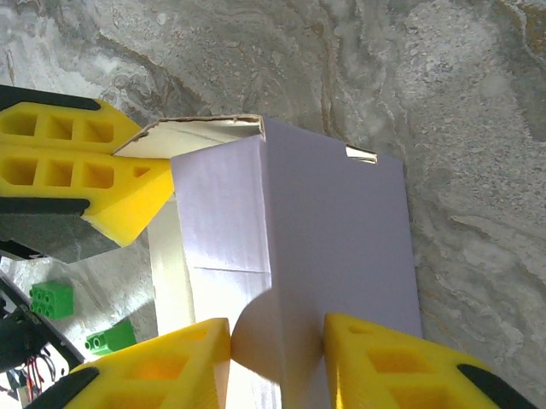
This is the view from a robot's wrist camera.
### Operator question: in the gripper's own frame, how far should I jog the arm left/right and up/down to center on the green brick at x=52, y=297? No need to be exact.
10 in left / 7 in down

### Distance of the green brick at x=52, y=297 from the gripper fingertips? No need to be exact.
Approximately 15 in

